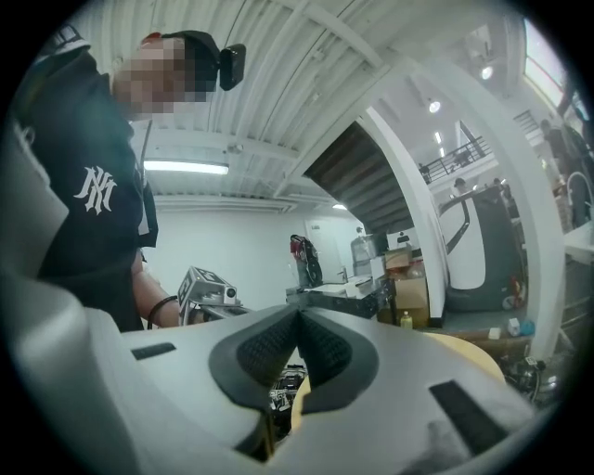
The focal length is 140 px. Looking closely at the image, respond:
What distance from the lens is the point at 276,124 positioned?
155.0cm

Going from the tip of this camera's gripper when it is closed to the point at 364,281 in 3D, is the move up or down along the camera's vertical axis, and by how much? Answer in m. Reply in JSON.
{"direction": "down", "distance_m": 0.342}

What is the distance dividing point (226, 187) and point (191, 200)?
75.1 cm

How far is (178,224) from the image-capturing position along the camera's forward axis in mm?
2330

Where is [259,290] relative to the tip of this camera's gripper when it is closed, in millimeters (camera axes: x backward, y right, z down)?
(-2690, -780, 1107)

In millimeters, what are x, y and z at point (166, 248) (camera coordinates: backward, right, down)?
(-2110, -2481, 236)

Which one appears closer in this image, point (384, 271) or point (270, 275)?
point (384, 271)

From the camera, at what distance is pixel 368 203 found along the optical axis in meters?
2.61

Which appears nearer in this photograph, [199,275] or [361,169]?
[199,275]

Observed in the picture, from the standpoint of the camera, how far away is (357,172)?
7.066 ft

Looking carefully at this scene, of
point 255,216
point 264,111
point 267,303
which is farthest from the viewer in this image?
point 255,216

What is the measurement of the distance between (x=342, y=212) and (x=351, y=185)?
8.666ft

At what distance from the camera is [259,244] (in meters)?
3.10

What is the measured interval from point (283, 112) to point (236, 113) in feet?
1.87

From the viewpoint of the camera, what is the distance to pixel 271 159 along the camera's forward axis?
7.129 feet

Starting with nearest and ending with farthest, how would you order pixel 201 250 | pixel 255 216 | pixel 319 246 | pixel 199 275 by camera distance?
pixel 199 275
pixel 201 250
pixel 255 216
pixel 319 246

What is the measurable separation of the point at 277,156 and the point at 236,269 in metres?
2.24

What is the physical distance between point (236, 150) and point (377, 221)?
9.723 feet

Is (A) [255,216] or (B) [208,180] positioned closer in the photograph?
(B) [208,180]

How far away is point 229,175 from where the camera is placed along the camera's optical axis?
2337mm

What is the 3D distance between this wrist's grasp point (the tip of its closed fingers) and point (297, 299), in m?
1.33

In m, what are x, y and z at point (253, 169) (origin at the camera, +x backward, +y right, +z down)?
(-2.319, -0.768, -1.189)

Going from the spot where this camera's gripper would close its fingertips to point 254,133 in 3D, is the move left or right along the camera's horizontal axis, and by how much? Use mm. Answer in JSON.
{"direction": "left", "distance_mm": 562}

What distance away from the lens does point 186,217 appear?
7.989 ft

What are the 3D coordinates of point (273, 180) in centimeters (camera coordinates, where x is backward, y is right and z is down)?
(-262.1, -45.9, -108.2)

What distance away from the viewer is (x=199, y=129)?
130.6 cm

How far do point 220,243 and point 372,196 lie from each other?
3.15 metres
